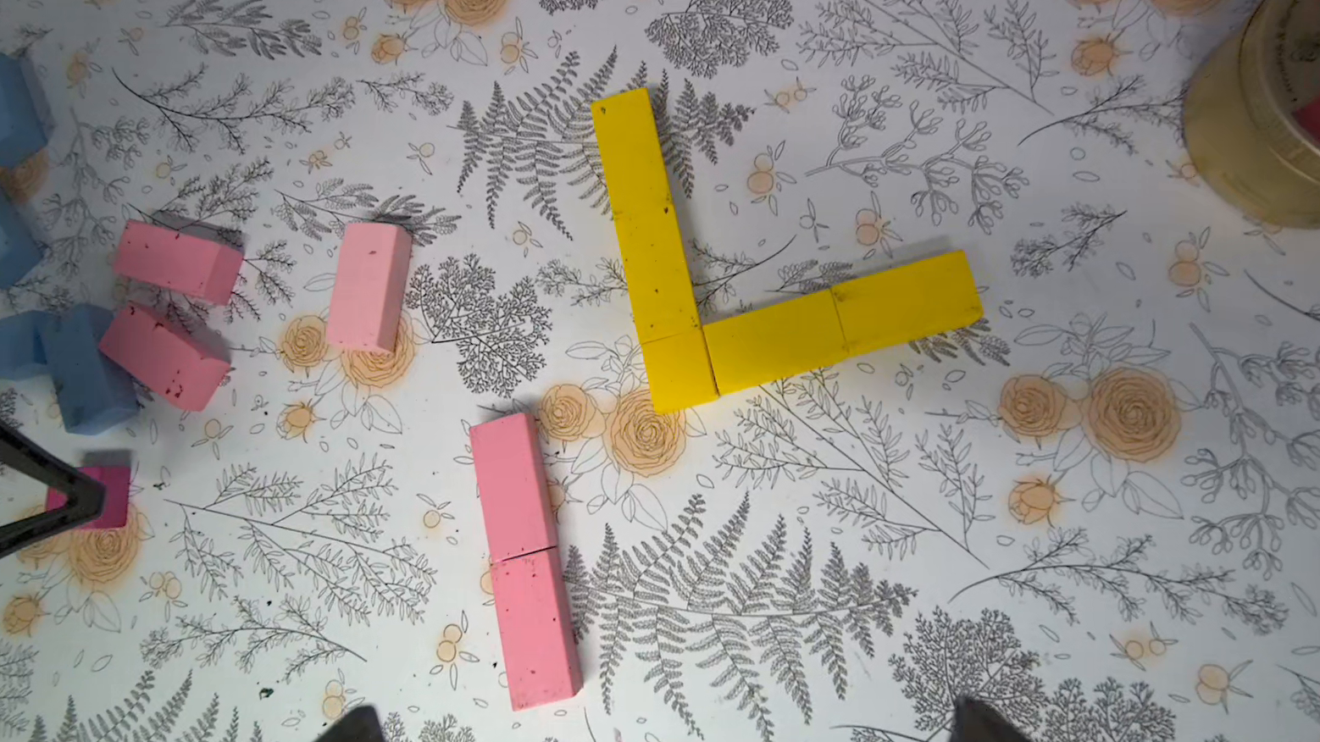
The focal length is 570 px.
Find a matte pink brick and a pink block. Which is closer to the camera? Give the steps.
Matte pink brick: pixel (531, 595), depth ~ 26.0 cm
Pink block: pixel (374, 260), depth ~ 29.2 cm
Compare the depths: 26.0 < 29.2
Closer to the camera: matte pink brick
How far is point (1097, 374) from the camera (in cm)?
25.8
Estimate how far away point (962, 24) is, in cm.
29.0
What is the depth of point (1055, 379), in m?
0.260
